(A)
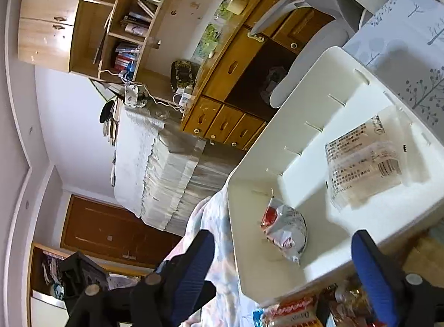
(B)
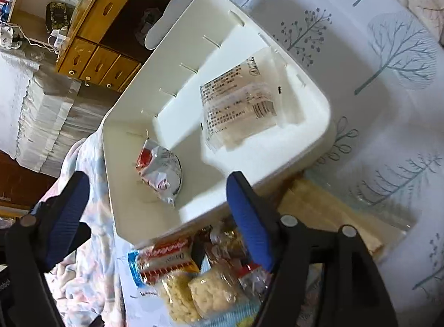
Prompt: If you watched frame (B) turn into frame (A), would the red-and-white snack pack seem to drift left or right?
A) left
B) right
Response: B) right

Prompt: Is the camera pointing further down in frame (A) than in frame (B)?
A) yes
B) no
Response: B) no

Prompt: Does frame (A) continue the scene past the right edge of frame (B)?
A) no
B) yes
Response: A) no

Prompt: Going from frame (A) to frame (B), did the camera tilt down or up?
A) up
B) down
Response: B) down

